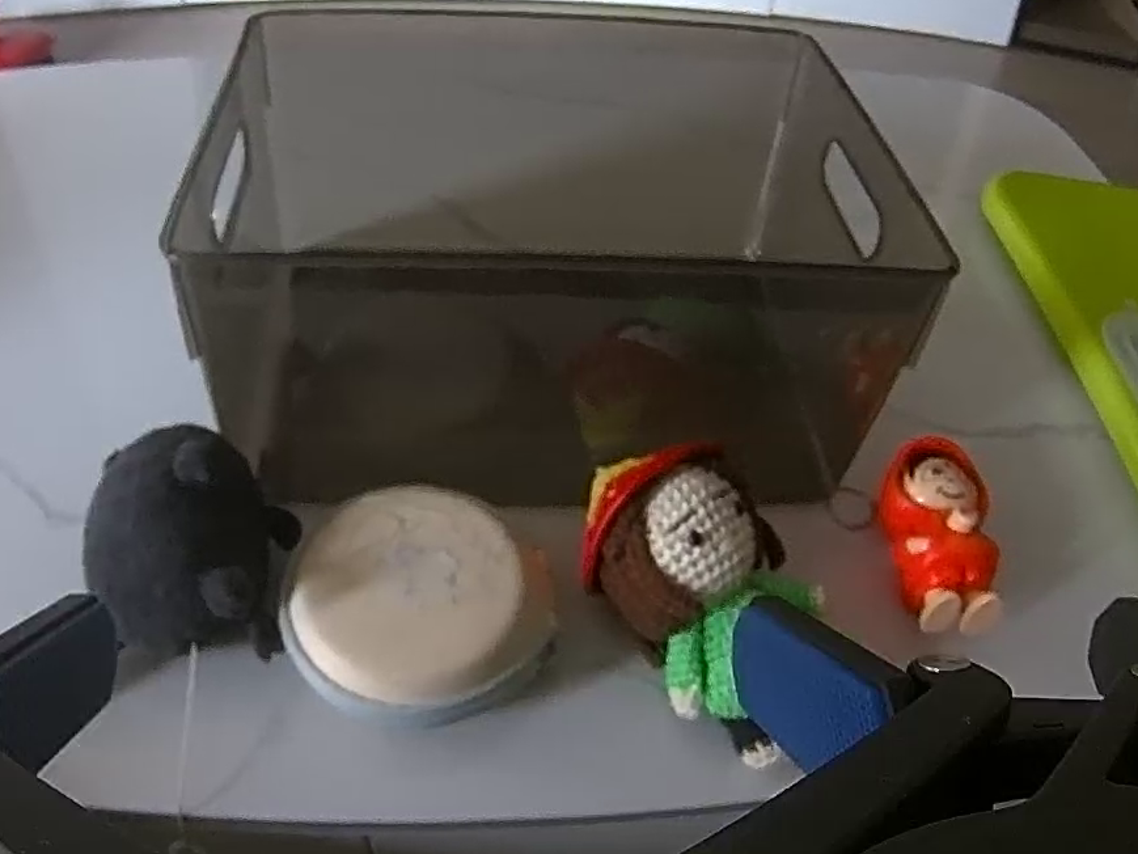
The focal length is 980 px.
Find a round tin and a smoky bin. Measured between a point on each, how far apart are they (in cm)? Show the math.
Round tin: pixel (407, 608), depth: about 36.3 cm
Smoky bin: pixel (546, 274), depth: about 34.7 cm
Gap in the image plane: about 13.4 cm
Depth gap = 36.3 - 34.7 = 1.6 cm
Straight-line distance = sqrt(gap in the image plane^2 + depth gap^2) = sqrt(13.4^2 + 1.6^2) = 13.5 cm
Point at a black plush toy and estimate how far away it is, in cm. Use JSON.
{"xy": [181, 540], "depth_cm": 35.1}
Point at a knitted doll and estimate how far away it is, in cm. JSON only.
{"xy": [692, 562], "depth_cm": 34.9}
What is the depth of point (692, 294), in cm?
35.3
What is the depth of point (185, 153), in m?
0.675
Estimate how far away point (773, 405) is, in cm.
39.4
